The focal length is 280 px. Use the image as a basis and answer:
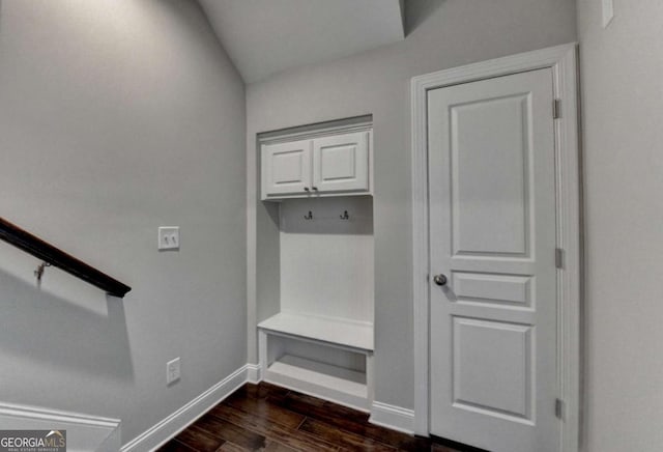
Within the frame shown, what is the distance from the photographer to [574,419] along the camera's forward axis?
131 centimetres

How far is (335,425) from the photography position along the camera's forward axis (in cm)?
171

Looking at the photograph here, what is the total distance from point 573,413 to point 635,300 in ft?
2.43

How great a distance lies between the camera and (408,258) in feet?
5.47

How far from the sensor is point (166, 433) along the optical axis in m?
1.59

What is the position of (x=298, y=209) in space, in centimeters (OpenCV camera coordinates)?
(-27, -13, 237)

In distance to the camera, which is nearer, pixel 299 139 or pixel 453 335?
pixel 453 335

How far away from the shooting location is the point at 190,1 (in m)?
1.76

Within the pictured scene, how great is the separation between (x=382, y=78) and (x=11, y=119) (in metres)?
1.74

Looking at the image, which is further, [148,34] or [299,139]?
[299,139]

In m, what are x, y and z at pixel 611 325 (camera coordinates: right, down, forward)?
(1.08, 0.38, 1.08)

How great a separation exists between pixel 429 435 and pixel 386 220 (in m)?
1.26

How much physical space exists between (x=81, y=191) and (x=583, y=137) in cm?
229

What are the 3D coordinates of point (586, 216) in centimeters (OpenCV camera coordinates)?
(117, -5, 130)

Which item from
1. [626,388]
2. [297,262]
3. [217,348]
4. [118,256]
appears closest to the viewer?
[626,388]

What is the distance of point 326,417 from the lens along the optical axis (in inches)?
70.3

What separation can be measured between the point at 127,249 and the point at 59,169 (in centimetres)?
45

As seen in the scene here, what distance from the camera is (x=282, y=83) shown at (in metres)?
2.04

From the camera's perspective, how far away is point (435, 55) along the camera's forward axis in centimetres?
161

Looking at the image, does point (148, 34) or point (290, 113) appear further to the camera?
point (290, 113)

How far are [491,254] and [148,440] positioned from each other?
207 centimetres

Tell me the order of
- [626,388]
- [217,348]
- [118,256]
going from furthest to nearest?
[217,348]
[118,256]
[626,388]

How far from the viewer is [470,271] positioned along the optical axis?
153 centimetres
